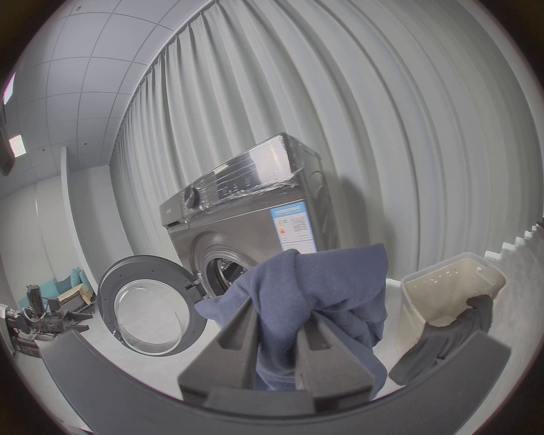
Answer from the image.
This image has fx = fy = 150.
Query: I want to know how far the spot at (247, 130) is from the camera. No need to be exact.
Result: The camera is 84 cm from the spot at (247, 130).
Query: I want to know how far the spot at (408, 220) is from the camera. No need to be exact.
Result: The camera is 59 cm from the spot at (408, 220).
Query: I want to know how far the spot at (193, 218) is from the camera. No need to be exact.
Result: The camera is 41 cm from the spot at (193, 218).
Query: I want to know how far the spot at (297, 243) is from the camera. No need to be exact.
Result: The camera is 28 cm from the spot at (297, 243).
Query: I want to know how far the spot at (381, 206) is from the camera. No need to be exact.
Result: The camera is 68 cm from the spot at (381, 206).
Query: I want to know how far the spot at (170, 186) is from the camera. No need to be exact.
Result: The camera is 120 cm from the spot at (170, 186).
